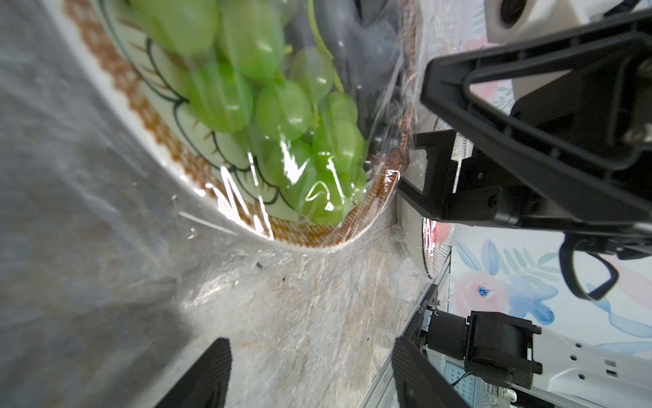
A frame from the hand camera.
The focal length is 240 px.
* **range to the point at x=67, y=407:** 6.7 cm
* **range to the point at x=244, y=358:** 11.8 cm
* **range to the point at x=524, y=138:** 8.8 cm
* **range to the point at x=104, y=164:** 7.0 cm
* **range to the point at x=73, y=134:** 6.5 cm
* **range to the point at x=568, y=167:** 8.2 cm
